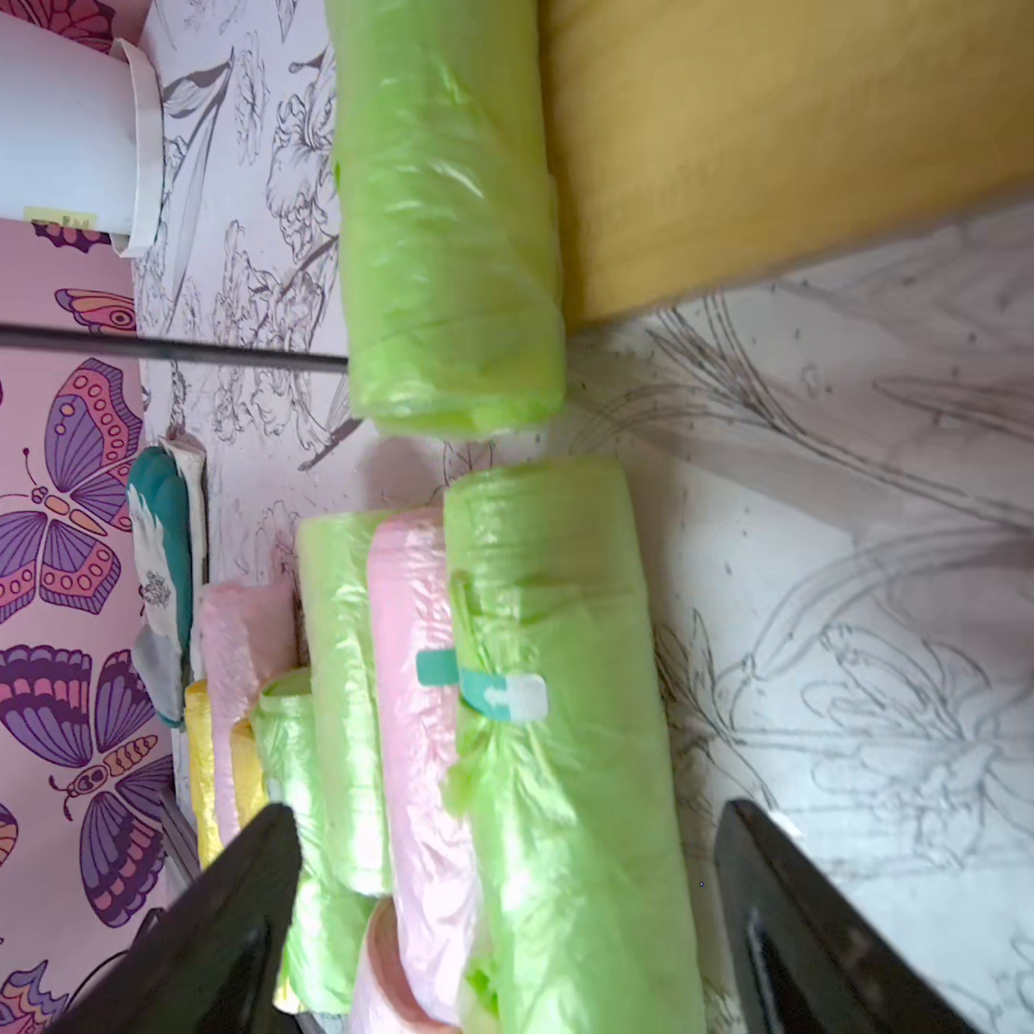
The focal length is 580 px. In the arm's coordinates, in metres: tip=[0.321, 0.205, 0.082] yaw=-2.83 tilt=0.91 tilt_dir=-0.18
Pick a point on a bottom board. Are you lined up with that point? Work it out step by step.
Bottom board: at (857, 118)
Where the gripper would land, going straight down: (735, 708)
Offset right in the picture ≈ 0.026 m
Offset up in the picture ≈ 0.117 m
Picture right, in the arm's axes = (cos(yaw), sin(yaw)) = (cos(-2.83), sin(-2.83)) = (-0.952, -0.307)
Picture up, in the arm's axes = (-sin(yaw), cos(yaw)) = (0.307, -0.952)
Move = offset right × picture right + offset up × picture up = 0.026 × (-0.952, -0.307) + 0.117 × (0.307, -0.952) = (0.011, -0.119) m
Goal = tip + move = (0.321, 0.205) + (0.011, -0.119) = (0.332, 0.086) m
Distance to move = √(0.011² + (-0.119)²) = 0.120 m
Lined up (within 0.02 m)? 0.120 ≥ 0.02, so no
